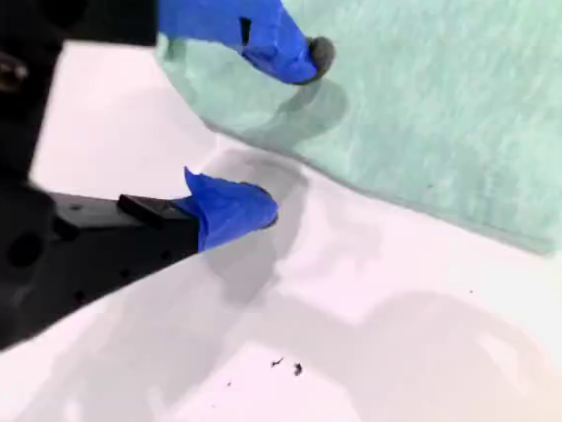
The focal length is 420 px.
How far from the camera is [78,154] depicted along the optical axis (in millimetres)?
210

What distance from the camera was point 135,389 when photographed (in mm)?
169

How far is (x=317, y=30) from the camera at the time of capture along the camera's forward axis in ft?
0.546

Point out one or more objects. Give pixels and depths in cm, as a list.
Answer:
- mint fabric [449, 101]: 13.8 cm

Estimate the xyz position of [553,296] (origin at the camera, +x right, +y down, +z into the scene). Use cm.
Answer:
(7.8, 2.7, 11.7)

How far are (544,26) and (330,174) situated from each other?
0.085 metres

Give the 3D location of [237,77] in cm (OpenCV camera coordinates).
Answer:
(-1.8, -6.2, 17.9)

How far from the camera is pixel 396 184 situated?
0.460 feet

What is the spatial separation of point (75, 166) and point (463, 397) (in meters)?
0.192

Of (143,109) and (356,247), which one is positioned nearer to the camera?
(356,247)

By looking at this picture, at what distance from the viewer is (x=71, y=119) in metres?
0.217

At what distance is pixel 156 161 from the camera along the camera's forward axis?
190mm

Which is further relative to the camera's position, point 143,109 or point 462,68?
point 143,109

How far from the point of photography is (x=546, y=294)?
0.118 metres

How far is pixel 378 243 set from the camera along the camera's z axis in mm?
141

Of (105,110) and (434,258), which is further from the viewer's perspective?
(105,110)

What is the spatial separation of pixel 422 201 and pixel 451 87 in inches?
1.73

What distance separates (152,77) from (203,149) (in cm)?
5.1
